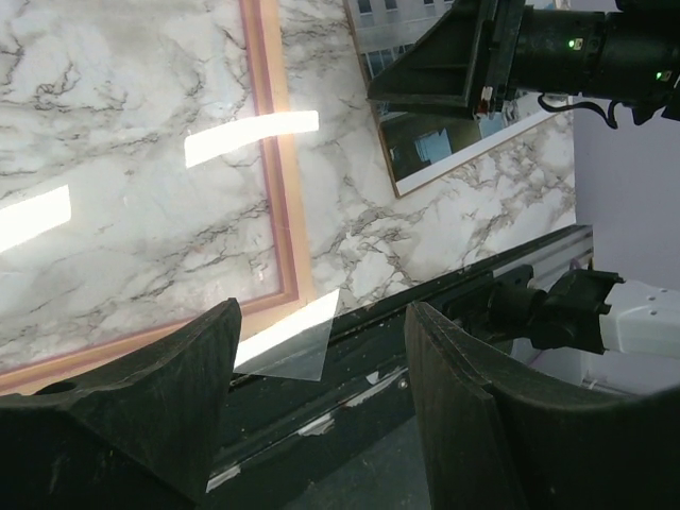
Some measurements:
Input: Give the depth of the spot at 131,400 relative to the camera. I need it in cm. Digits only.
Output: 7.2
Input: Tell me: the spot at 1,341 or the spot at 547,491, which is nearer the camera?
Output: spot at 547,491
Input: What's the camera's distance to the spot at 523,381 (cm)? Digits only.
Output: 7.7
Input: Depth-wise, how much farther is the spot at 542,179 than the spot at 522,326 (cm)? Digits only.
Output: 12.5
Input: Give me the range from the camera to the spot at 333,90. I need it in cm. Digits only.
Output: 37.1
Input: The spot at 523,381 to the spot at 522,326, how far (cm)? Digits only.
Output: 45.4
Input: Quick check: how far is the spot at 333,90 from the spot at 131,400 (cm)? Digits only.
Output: 34.9
